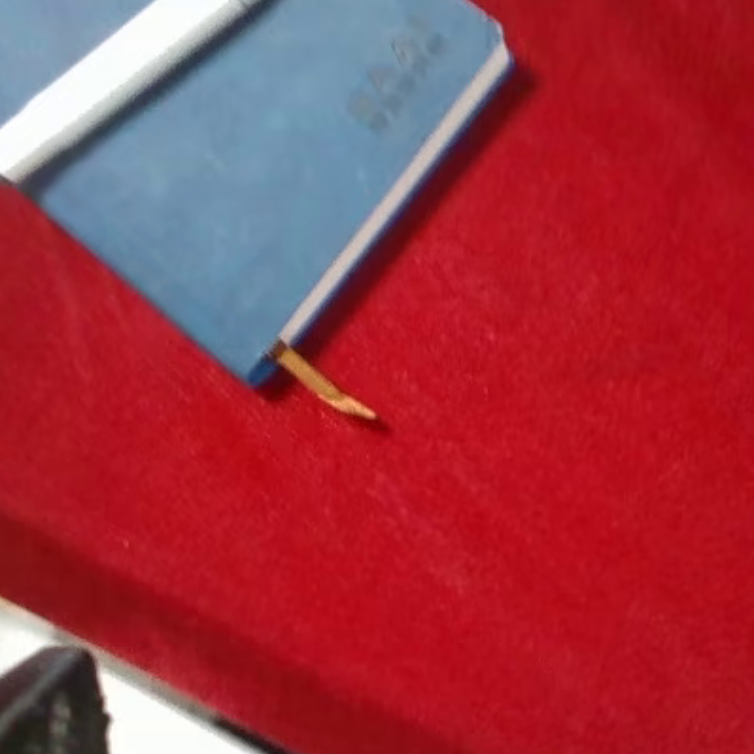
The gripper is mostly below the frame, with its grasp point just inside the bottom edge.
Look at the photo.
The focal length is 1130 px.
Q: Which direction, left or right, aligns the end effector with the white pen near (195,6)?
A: left
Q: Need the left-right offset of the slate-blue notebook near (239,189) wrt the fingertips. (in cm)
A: 10.2cm left
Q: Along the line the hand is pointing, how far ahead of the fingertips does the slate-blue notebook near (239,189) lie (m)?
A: around 0.343m
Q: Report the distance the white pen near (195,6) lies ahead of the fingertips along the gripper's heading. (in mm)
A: around 372mm
